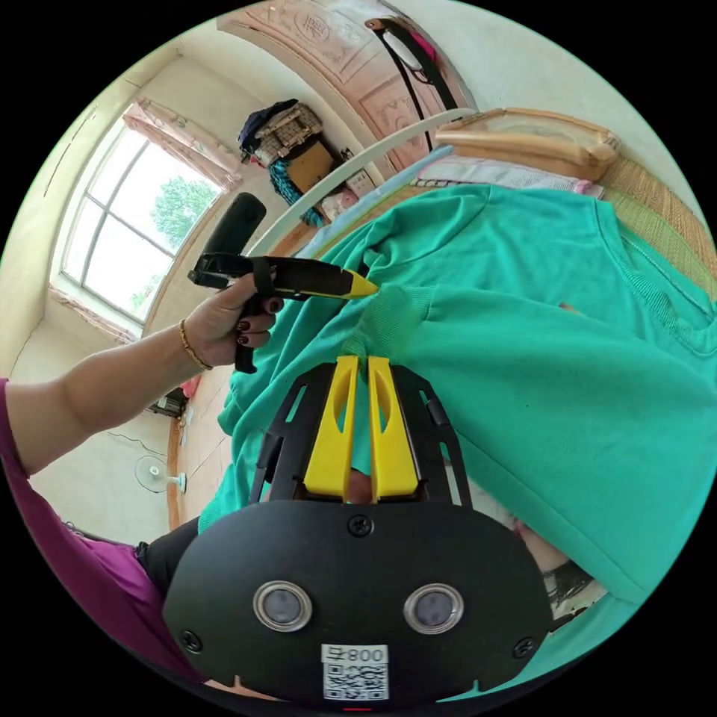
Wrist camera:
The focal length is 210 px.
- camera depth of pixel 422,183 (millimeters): 267
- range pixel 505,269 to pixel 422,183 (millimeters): 253
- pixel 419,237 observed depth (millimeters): 210
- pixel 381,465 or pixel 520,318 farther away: pixel 520,318
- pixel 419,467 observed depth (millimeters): 64
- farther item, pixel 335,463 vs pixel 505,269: pixel 505,269
